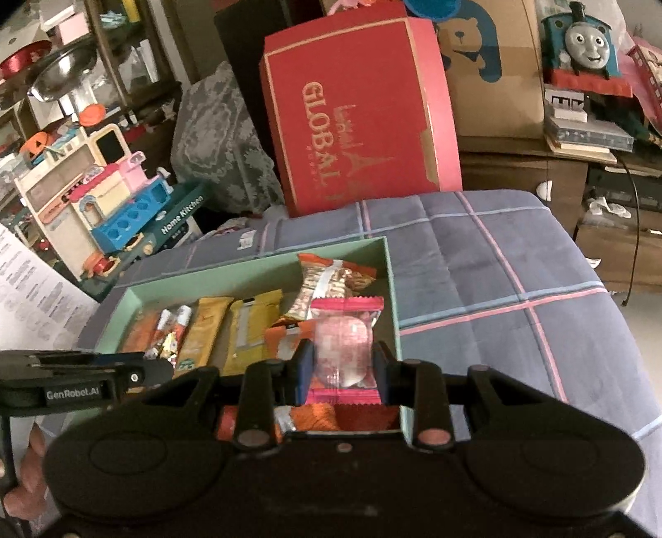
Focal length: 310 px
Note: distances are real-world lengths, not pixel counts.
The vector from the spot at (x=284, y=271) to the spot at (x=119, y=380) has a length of 227 millimeters.
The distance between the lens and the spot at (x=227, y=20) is 537 millimeters.
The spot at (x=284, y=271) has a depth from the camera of 344 millimeters.
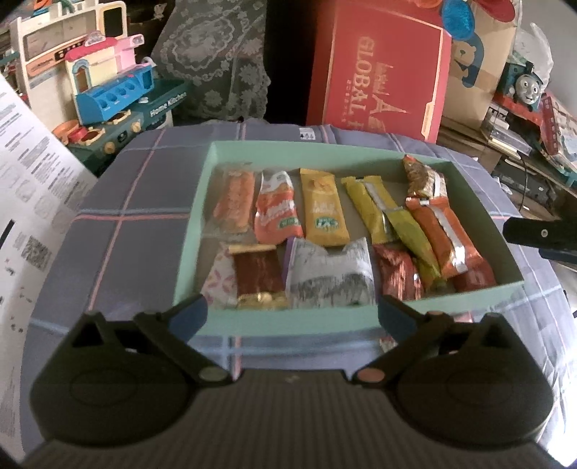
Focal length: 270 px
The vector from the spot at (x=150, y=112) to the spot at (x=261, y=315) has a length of 723 millimeters.
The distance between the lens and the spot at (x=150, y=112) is 647 millimeters.
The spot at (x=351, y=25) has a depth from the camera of 472 millimeters.
